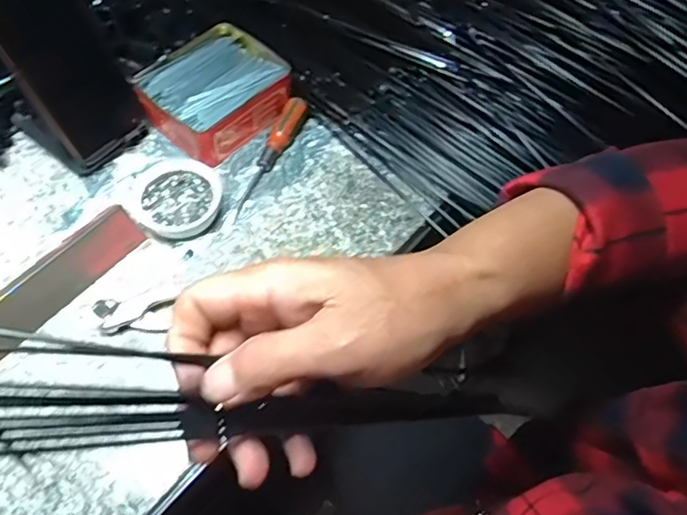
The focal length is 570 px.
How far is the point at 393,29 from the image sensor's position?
1.870ft

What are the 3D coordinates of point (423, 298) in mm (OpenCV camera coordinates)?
(31, 16, 221)

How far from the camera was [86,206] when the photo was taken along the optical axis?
494 mm

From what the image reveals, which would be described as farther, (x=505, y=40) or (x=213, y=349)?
(x=505, y=40)

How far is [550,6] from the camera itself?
0.526m

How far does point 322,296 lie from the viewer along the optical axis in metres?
0.216

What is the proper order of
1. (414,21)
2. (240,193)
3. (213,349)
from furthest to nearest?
(414,21) → (240,193) → (213,349)

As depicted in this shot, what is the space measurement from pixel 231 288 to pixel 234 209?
0.291m

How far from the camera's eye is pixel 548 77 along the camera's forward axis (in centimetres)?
53.4

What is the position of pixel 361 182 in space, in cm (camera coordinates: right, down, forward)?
(1.6, -7.0, 53.1)

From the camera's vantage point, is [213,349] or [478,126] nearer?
[213,349]

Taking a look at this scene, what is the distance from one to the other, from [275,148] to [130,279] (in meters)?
0.178

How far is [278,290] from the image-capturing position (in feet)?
0.717

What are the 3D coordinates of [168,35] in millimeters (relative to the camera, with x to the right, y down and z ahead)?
(-180, -228, 576)

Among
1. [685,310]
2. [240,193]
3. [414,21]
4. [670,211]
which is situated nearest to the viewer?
[670,211]

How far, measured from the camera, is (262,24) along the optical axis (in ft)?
1.922

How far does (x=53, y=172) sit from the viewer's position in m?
0.516

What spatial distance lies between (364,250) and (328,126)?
0.142m

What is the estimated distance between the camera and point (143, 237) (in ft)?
1.589

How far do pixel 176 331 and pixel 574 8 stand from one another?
18.50 inches

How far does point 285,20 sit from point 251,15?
0.037 m

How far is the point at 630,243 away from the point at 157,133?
0.428 m

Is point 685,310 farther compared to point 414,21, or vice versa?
point 414,21
